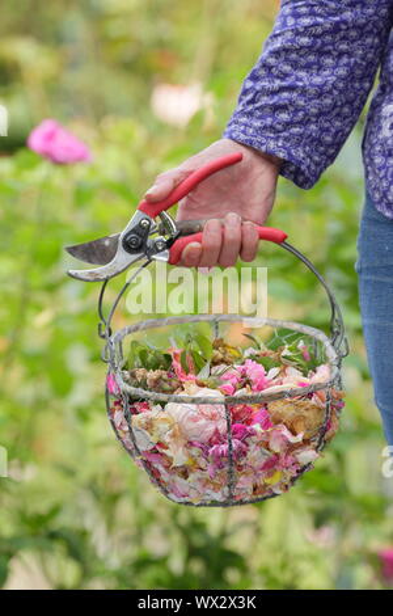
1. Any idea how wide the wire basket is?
0.21 m.
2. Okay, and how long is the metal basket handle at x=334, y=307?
0.24 m.
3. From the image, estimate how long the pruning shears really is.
0.20 m.
